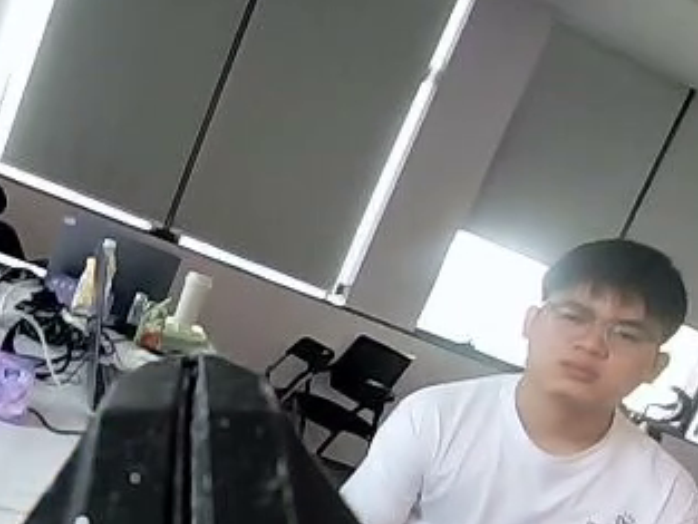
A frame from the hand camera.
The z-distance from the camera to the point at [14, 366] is 30.3 inches.
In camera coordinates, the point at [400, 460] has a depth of 45.7 inches.
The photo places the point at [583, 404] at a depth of 41.7 inches.
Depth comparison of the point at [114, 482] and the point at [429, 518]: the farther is the point at [429, 518].
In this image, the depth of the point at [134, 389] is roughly 3.1 inches.
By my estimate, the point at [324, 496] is 2.7 inches from the camera.
